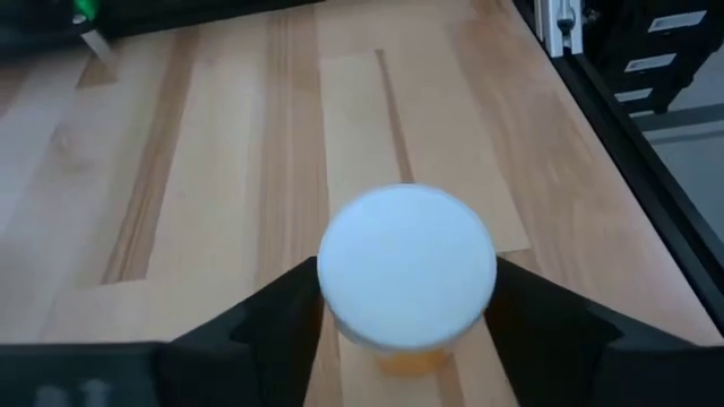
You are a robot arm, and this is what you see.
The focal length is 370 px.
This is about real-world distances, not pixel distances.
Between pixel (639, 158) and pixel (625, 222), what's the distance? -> 39 mm.
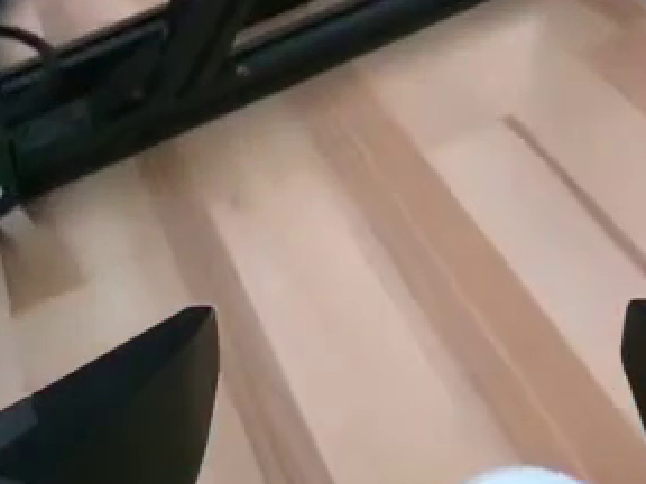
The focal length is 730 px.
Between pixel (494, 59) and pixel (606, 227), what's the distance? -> 105 mm.
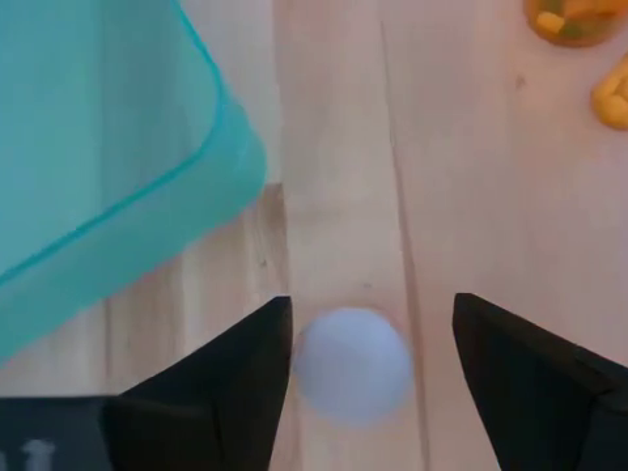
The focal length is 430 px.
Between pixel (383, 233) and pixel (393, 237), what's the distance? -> 4 mm.
